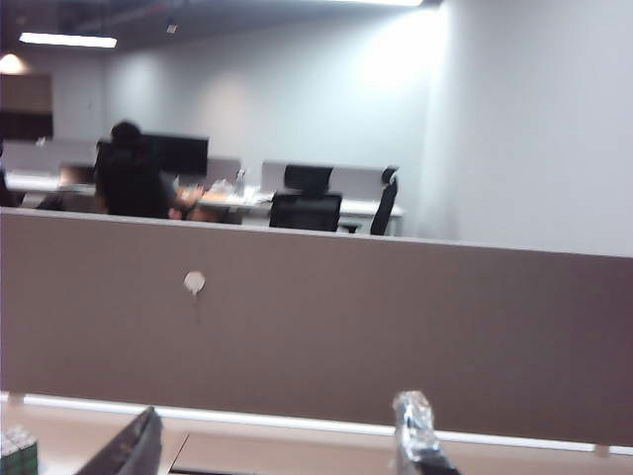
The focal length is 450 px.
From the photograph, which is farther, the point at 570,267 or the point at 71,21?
the point at 71,21

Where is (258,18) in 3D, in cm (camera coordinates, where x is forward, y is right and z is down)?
(387.3, -54.4, -186.6)

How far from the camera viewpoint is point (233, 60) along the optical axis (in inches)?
156.10

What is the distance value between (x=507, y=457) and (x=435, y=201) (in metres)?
2.77

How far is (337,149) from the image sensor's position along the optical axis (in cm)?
399.7

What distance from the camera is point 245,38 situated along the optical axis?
3917 millimetres

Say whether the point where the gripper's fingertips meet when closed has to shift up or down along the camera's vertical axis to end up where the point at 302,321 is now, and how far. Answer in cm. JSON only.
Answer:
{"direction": "down", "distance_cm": 9.9}

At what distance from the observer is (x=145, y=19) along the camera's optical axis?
4.00 meters

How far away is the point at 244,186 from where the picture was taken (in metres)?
4.12

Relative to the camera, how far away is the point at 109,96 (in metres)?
4.17

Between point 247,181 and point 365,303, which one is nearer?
point 365,303

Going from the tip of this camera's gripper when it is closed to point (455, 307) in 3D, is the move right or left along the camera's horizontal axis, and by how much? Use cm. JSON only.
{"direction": "right", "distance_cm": 21.7}

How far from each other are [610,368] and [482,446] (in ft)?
0.80

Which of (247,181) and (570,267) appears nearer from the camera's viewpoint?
(570,267)

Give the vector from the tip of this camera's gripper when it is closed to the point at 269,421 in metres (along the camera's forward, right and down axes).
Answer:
(0.701, -0.084, 0.289)

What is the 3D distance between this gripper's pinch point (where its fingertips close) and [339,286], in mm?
612

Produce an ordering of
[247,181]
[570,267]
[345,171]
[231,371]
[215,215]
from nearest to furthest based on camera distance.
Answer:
[570,267]
[231,371]
[215,215]
[345,171]
[247,181]

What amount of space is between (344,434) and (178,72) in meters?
3.96

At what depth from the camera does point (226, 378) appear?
0.75 meters

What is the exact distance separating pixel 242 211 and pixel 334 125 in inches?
49.80

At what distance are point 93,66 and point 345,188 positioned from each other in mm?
2605

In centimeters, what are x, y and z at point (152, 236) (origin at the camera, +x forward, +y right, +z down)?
(70.2, -26.4, 0.0)

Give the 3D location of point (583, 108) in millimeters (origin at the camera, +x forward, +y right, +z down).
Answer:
(1656, 956, -468)

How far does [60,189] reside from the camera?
3.42 meters

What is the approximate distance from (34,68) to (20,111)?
42.6cm

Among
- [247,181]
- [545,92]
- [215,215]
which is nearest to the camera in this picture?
[545,92]

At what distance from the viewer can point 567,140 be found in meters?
1.75
